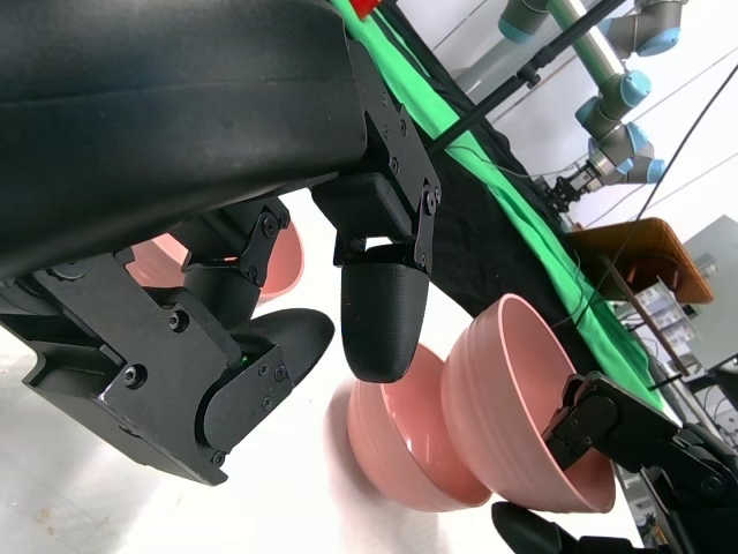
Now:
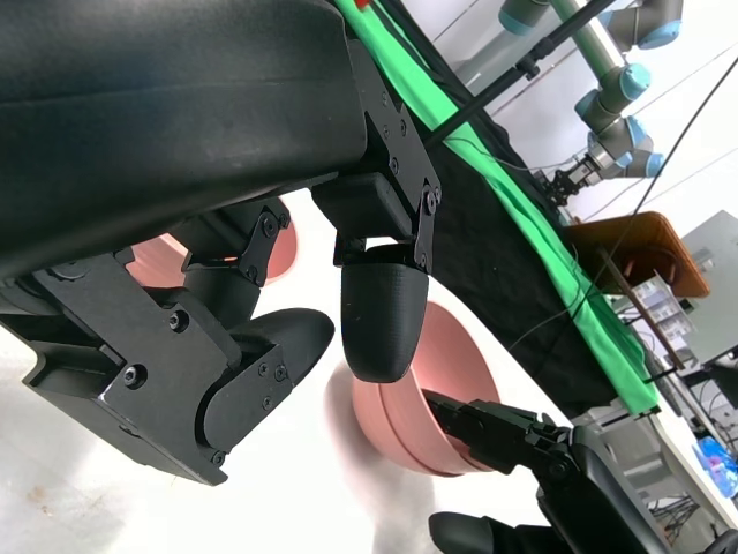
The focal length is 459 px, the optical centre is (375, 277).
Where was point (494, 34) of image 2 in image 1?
[493, 42]
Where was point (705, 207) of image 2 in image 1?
[706, 212]
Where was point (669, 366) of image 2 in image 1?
[673, 372]
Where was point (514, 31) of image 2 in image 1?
[514, 39]
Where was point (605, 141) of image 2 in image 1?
[606, 147]
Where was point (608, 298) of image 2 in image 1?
[611, 304]
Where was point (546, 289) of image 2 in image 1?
[548, 296]
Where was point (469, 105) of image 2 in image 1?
[471, 113]
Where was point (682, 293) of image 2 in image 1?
[685, 299]
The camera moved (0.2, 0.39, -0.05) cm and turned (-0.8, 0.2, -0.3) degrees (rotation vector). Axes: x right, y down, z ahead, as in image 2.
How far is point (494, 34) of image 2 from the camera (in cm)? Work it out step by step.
In image 1: (493, 42)
Lens distortion: small
With the camera's turn undone = (493, 42) rotated by (0.8, -0.2, 0.3) degrees = (493, 35)
Shift in x = 493 − 494 = -1 px, too small to triangulate
Depth by eye ≈ 188.6 cm
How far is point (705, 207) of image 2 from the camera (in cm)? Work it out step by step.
In image 1: (706, 212)
Lens distortion: small
With the camera's turn undone = (706, 212) rotated by (0.8, -0.2, 0.3) degrees = (705, 207)
Shift in x = 705 − 705 = 0 px, too small to triangulate
Depth by eye ≈ 206.4 cm
